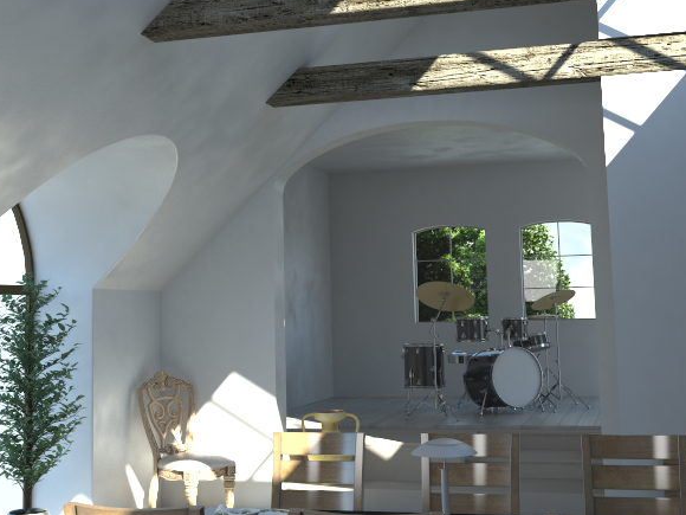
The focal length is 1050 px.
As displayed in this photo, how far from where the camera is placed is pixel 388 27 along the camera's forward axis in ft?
26.5

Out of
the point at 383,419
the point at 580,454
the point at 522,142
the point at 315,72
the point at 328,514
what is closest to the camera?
the point at 328,514

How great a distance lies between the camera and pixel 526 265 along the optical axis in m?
13.4

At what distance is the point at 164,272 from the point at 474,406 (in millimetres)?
4652

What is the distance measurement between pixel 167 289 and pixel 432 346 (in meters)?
3.39

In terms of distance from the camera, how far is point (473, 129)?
35.5ft

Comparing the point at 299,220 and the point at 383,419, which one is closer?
the point at 383,419

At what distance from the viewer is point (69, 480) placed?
785 cm

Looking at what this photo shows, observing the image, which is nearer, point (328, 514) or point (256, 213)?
point (328, 514)

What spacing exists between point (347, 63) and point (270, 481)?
3424 mm

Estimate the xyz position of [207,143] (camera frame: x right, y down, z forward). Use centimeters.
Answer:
(-95, -80, 732)

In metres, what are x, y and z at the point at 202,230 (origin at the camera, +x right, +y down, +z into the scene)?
(-1.15, -0.22, 8.58)

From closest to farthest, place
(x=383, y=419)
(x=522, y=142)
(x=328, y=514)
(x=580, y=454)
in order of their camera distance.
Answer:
(x=328, y=514) < (x=580, y=454) < (x=383, y=419) < (x=522, y=142)

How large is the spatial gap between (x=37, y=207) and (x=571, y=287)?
7506 millimetres

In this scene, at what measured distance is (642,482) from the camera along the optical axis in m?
4.79

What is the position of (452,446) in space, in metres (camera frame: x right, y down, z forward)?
(0.40, 0.69, 3.91)

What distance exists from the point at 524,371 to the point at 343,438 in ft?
20.2

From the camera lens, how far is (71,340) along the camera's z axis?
7901 millimetres

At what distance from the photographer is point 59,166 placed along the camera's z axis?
607cm

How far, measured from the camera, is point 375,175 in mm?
13873

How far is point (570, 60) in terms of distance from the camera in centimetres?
691

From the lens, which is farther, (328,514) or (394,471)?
(394,471)

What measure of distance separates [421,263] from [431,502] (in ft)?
29.0
